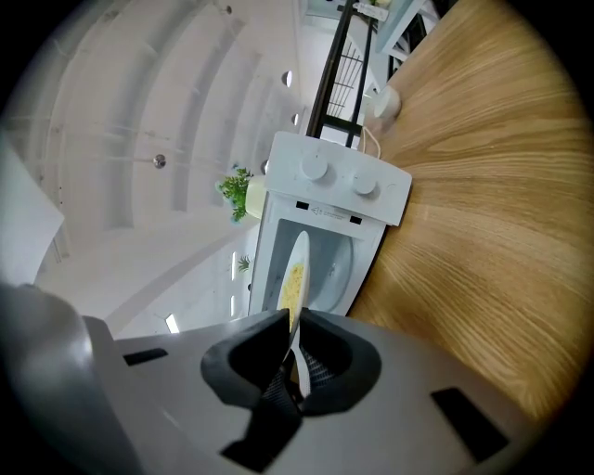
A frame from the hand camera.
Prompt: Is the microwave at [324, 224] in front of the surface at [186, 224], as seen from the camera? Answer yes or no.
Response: Yes

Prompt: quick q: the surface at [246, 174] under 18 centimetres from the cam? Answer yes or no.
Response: No

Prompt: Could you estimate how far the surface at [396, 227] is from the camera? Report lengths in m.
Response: 0.236 metres, roughly.

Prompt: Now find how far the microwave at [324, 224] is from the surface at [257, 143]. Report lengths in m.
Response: I'd say 5.260 metres.

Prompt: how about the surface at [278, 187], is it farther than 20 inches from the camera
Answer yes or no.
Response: No

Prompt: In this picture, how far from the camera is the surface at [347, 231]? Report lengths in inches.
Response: Approximately 10.0 inches.

